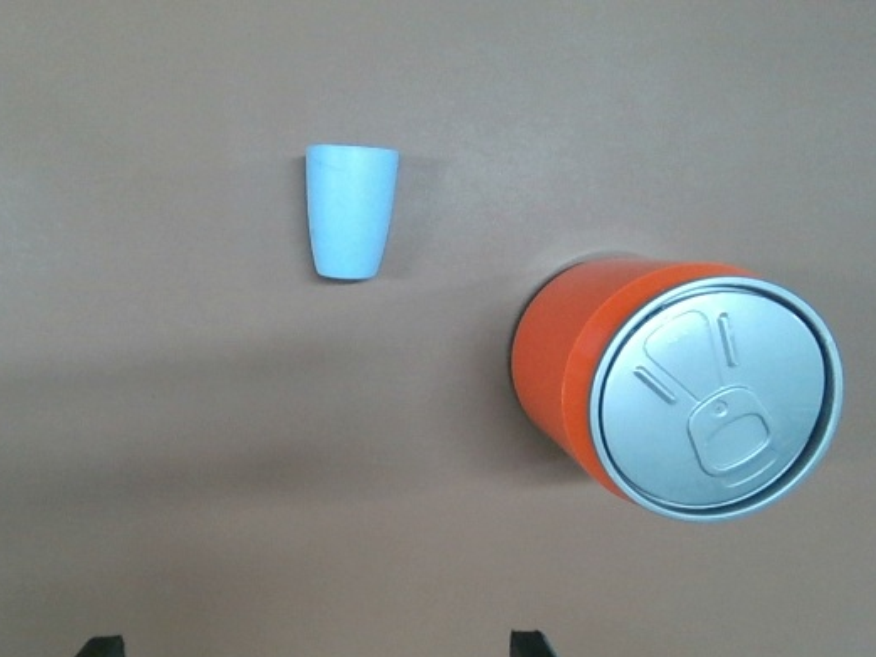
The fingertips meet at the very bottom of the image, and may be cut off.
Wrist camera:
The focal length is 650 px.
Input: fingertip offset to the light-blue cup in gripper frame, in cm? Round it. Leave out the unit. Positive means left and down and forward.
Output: (0, -20, 39)
